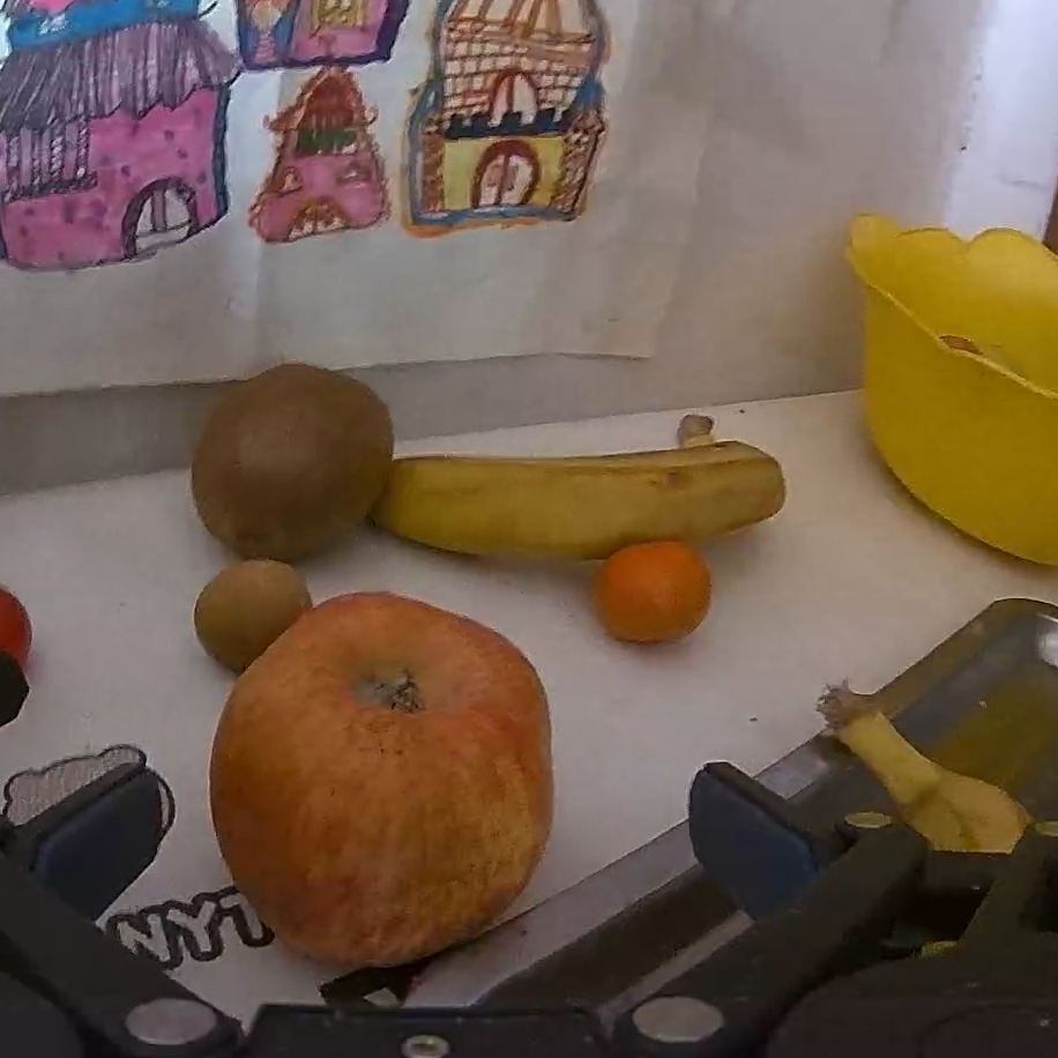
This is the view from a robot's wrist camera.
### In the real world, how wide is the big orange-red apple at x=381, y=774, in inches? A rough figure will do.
2 inches

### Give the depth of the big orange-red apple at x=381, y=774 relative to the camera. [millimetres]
127 millimetres

